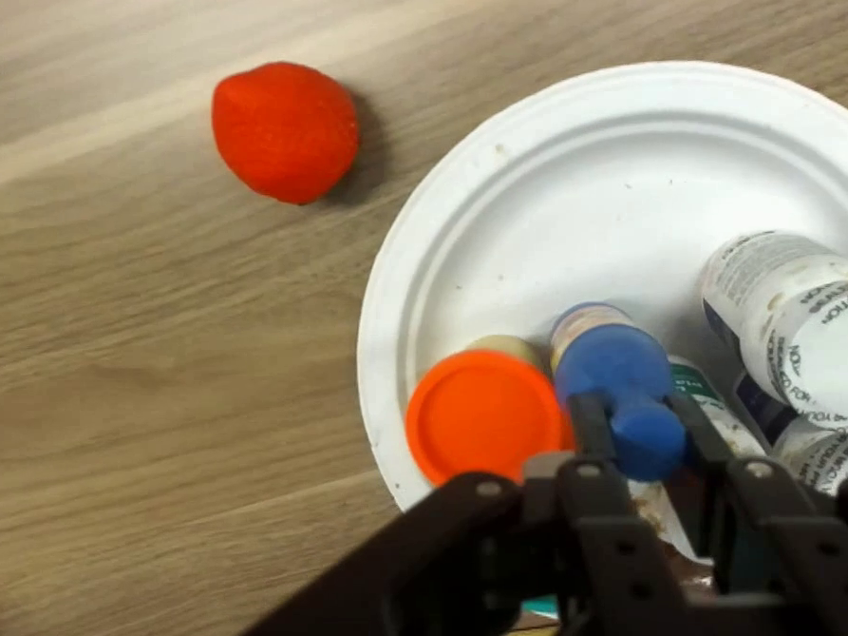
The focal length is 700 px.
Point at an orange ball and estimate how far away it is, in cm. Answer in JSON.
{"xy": [286, 134], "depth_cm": 21.0}
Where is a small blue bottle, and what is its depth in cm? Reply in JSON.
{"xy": [613, 366], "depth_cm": 18.1}
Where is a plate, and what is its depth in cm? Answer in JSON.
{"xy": [647, 181], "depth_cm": 25.0}
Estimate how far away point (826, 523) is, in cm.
10.4
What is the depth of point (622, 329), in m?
0.194
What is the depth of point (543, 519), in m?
0.119
